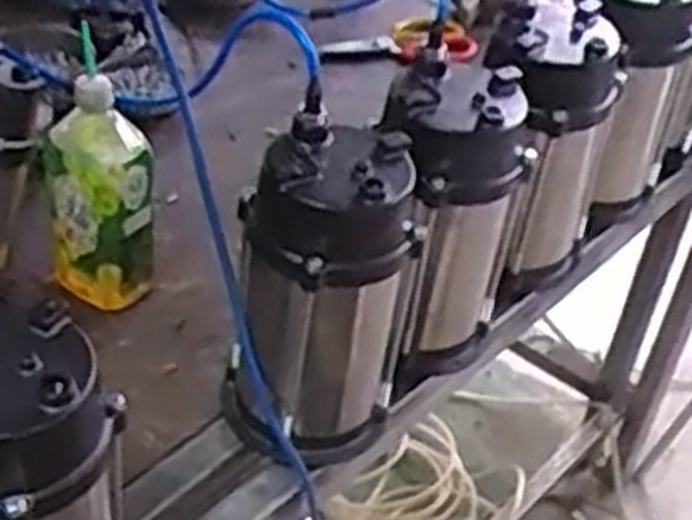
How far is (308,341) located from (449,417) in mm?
1211

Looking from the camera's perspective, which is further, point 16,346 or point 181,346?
point 181,346

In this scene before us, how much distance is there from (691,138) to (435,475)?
804 millimetres

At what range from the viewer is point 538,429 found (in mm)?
1954

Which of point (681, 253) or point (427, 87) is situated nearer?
point (427, 87)

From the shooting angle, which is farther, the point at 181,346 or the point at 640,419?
the point at 640,419

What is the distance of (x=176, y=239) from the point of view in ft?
3.644

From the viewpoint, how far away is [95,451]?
0.636 meters

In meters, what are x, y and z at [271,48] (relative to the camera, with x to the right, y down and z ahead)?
(-0.086, -0.244, 1.324)

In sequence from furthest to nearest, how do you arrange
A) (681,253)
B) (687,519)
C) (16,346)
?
(687,519) > (681,253) > (16,346)

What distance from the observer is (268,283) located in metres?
0.862

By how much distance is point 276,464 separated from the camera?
923 millimetres

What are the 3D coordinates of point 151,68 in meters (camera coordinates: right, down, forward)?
(-0.228, -0.223, 1.333)

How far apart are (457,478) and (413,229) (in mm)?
1104

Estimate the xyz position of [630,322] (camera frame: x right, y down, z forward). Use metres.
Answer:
(0.431, 0.095, 1.736)

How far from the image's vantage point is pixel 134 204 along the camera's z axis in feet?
3.176

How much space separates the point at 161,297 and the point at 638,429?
3.399ft

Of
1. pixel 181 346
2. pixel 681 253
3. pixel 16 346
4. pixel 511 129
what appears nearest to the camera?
pixel 16 346

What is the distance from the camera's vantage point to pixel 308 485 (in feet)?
3.031

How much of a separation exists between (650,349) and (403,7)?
702 millimetres

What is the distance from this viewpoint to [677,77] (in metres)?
1.137

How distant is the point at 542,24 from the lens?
0.982 metres

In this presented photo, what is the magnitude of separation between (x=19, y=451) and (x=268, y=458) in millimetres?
349
